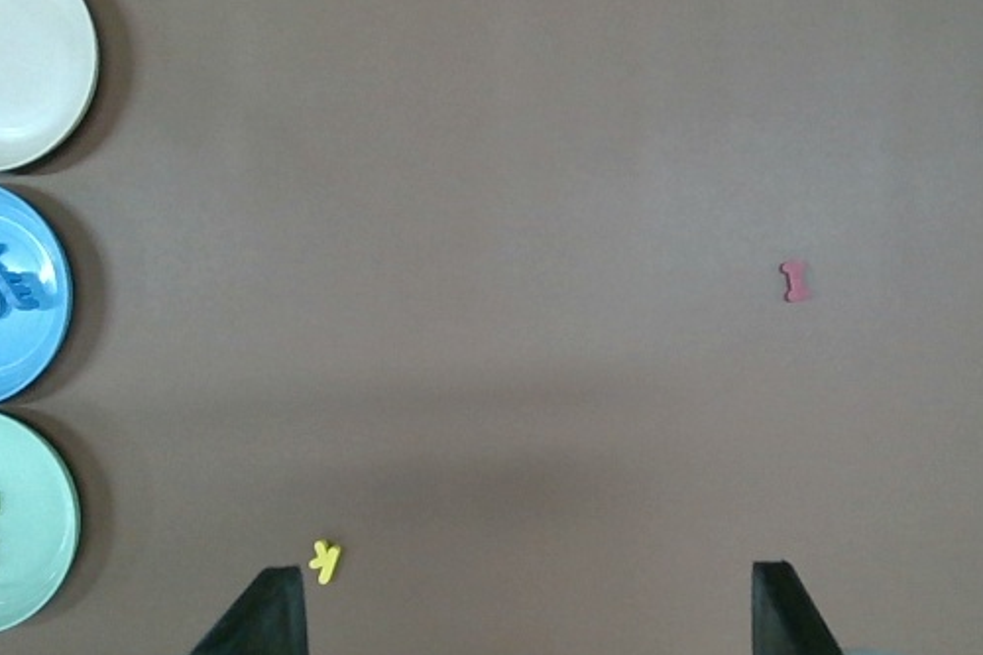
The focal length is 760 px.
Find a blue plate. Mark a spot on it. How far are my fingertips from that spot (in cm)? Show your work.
Where the fingertips would meet: at (530, 575), depth ≈ 16.4 cm
Blue plate: at (10, 294), depth ≈ 66.2 cm
Ahead = object depth - fingertip depth = 66.2 - 16.4 = 49.8 cm
Right of the fingertips ≈ -49.0 cm
Down from the fingertips ≈ -6.3 cm
Total distance = √(ahead² + right² + down²) = √(49.8² + (-49.0)² + (-6.3)²) = 70.1 cm
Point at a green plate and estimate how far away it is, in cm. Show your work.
Location: (10, 486)
Opposite edges: (13, 421), (13, 624)
Apparent size = 624 - 421 = 203 px
Actual size ≈ 17.7 cm
Depth = focal length · actual size / apparent size = 760 · 17.7 / 203 = 66.3 cm
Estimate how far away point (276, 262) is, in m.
0.65
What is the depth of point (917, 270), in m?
0.61
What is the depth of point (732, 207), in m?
0.62
